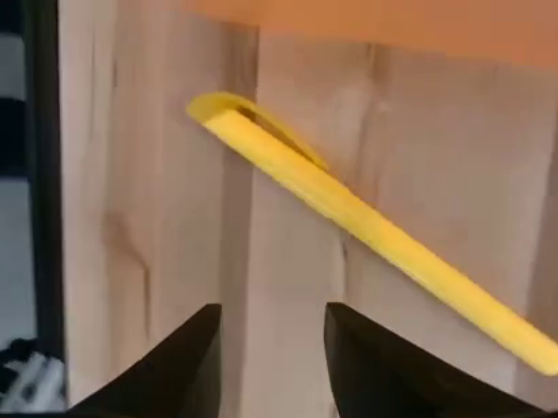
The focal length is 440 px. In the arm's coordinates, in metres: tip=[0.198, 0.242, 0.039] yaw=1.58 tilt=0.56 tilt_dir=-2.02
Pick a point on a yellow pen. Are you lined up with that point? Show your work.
Yellow pen: at (223, 110)
Spot straight below the gripper: (337, 287)
Error right in the image ≈ -0.040 m
Error up in the image ≈ 0.059 m
Image right, in the arm's axes = (cos(yaw), sin(yaw)) = (cos(1.58), sin(1.58)) = (-0.009, 1.000)
Image up, in the arm's axes = (-sin(yaw), cos(yaw)) = (-1.000, -0.009)
Move = error right * image right + error up * image up = -0.040 * (-0.009, 1.000) + 0.059 * (-1.000, -0.009) = (-0.059, -0.041) m
Target = tip + move = (0.198, 0.242) + (-0.059, -0.041) = (0.139, 0.201) m
Distance to move = sqrt((-0.059)^2 + (-0.041)^2) = 0.072 m
Lined up (within 0.02 m)? 0.072 >= 0.02, so no
